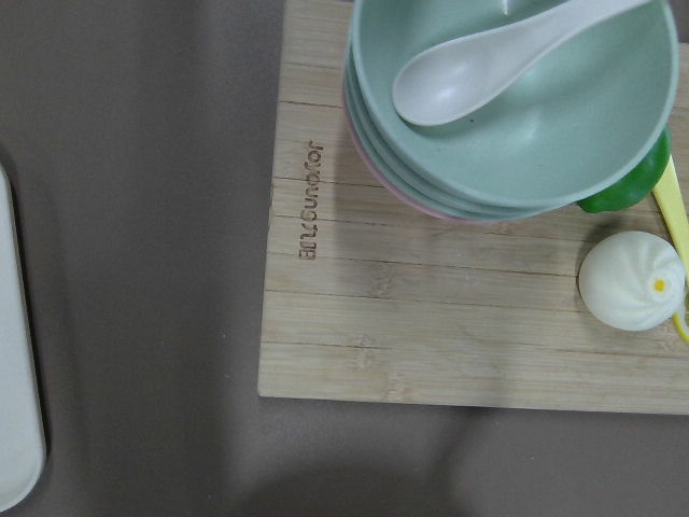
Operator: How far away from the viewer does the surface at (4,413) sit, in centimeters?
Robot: 29.7 cm
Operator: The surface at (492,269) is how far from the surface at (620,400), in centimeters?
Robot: 12.1 cm
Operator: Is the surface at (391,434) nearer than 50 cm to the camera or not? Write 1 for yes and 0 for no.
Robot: 1
